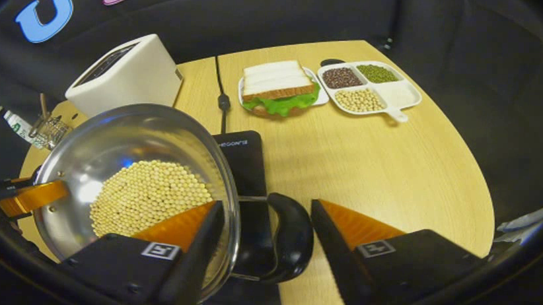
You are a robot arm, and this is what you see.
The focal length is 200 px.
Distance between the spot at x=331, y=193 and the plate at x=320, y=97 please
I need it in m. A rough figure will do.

0.16

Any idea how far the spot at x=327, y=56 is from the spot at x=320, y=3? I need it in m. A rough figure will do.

0.24

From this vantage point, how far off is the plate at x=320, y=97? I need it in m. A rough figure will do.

0.28

